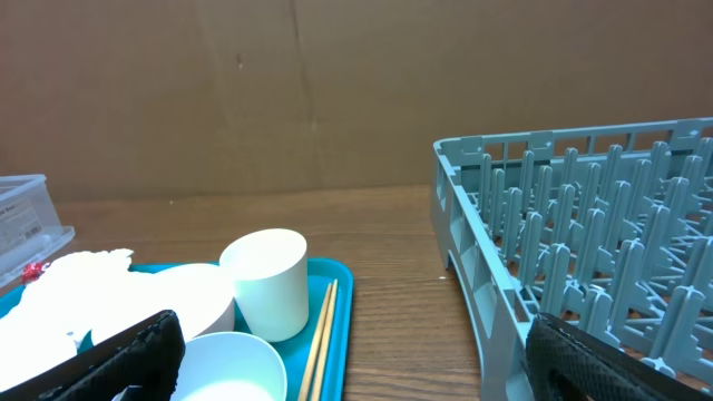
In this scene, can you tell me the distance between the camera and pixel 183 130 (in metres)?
0.635

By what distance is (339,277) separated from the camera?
392 millimetres

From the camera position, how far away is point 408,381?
0.932ft

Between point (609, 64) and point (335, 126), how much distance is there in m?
0.417

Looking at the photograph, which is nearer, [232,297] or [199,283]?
[232,297]

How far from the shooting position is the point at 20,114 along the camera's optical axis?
660mm

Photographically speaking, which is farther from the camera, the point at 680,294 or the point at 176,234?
the point at 176,234

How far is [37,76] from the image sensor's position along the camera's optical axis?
623 millimetres

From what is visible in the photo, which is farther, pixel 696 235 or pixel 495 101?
pixel 495 101

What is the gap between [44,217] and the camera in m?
0.545

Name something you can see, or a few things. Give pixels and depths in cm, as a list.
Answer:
- cup (267, 283): 28.5 cm

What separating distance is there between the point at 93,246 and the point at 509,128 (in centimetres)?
67.8

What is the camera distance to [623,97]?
1.764 feet

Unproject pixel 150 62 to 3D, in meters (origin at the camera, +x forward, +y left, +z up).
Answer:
(0.586, 0.331, 0.223)

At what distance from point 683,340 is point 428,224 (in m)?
0.297

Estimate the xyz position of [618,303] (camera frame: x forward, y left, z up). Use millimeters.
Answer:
(280, -208, -82)

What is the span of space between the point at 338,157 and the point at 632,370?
575 mm

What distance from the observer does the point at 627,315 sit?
1.025ft
